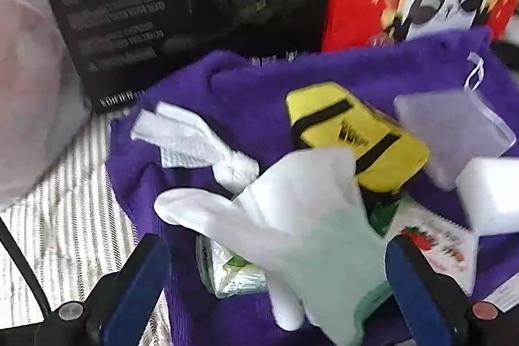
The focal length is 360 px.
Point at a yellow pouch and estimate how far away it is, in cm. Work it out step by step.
Location: (358, 138)
Edges: (287, 95), (411, 176)
Span in pixels = sqrt((411 - 287)^2 + (176 - 95)^2) = 148 px
Physical span ≈ 10.3 cm
Distance = focal length * physical span / span in pixels = 360 * 10.3 / 148 = 25.1 cm
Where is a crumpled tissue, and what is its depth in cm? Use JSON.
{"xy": [196, 138], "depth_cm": 22.4}
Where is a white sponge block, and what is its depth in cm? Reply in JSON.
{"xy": [508, 196], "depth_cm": 20.4}
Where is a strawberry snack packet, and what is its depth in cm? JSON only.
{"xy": [434, 247], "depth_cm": 19.1}
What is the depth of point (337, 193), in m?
0.18
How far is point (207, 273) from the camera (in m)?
0.19
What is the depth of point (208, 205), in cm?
16.4
